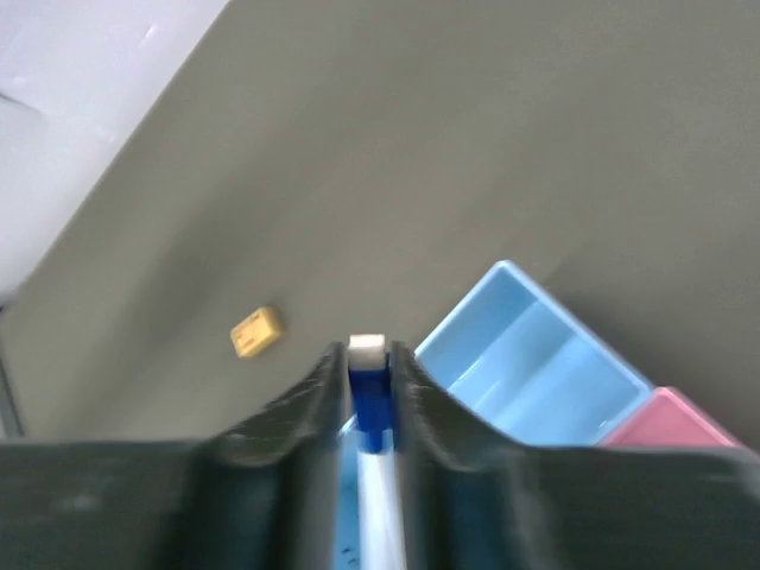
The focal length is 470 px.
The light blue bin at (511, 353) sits 12.7 cm from the gripper's fingertips.
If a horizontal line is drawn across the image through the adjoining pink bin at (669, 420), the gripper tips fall above it.
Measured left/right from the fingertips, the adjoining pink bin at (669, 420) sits 10.3 cm right.
